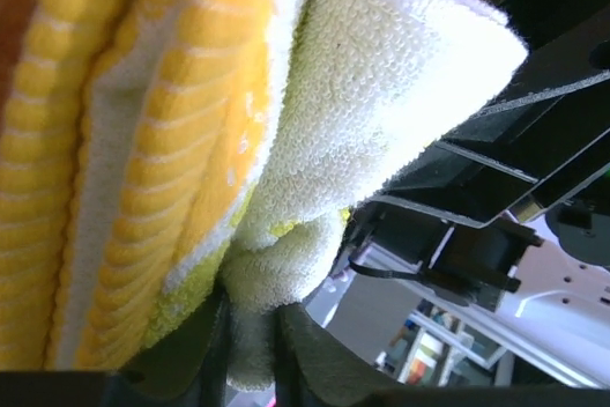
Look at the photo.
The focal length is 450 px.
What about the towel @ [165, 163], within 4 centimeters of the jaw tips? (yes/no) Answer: no
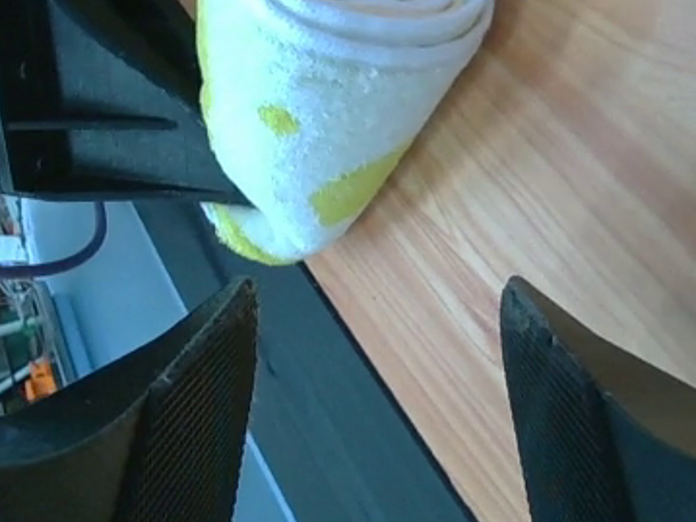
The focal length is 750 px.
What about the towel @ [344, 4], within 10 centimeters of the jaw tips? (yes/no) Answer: yes
